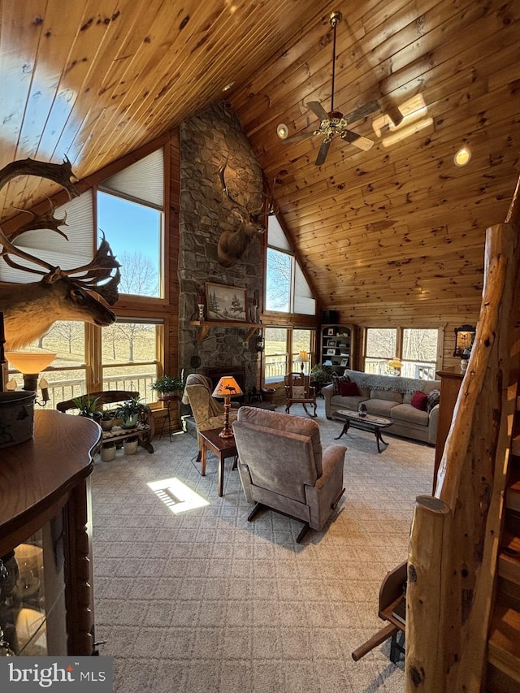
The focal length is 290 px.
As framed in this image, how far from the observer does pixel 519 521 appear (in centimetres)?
136

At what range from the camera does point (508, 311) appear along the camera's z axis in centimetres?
136

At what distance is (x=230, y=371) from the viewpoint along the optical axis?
5785 millimetres

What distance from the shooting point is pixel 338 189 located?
5.61 m

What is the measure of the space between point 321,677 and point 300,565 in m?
0.71

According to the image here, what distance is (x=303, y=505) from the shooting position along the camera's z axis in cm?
244

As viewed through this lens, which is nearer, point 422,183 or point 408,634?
point 408,634

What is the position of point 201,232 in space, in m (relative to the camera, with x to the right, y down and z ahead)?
(-1.08, -2.09, 5.34)

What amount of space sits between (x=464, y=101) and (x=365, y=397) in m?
4.88

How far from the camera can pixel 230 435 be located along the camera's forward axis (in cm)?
334

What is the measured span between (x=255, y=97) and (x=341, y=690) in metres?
7.24

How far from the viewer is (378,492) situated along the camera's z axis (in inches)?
128

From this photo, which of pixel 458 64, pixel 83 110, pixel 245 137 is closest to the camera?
pixel 83 110

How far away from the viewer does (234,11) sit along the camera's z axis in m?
2.66

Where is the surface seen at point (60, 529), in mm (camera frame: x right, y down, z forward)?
(-607, 557, 887)

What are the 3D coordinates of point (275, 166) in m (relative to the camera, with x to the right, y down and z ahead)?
(0.33, -3.80, 6.16)

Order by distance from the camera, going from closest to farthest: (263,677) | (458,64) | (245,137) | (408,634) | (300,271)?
(408,634) → (263,677) → (458,64) → (245,137) → (300,271)

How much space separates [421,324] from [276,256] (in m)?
3.76

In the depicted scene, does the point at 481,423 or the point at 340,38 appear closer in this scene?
the point at 481,423

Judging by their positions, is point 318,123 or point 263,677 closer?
point 263,677

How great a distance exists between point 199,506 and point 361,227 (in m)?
5.69

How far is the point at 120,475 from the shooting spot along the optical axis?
354 cm

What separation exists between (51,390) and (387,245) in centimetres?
638
